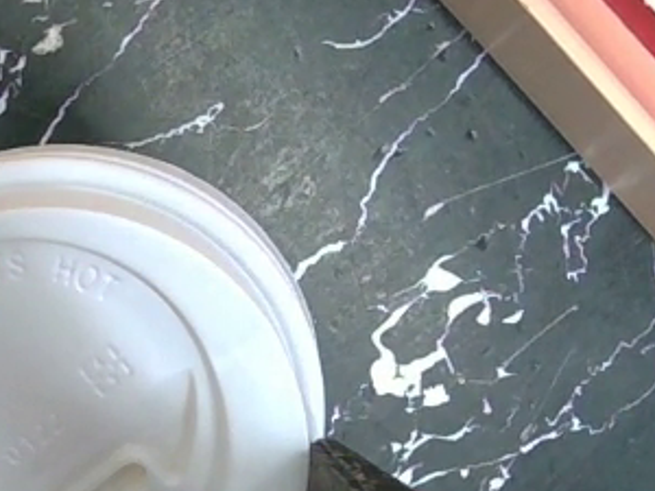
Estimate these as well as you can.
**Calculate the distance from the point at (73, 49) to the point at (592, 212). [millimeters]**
148 mm

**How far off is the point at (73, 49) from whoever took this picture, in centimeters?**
24.6 cm

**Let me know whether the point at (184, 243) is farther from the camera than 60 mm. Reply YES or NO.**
YES

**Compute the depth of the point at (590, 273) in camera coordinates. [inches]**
11.4 in

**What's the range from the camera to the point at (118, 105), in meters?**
0.251 m

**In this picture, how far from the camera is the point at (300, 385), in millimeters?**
140 mm

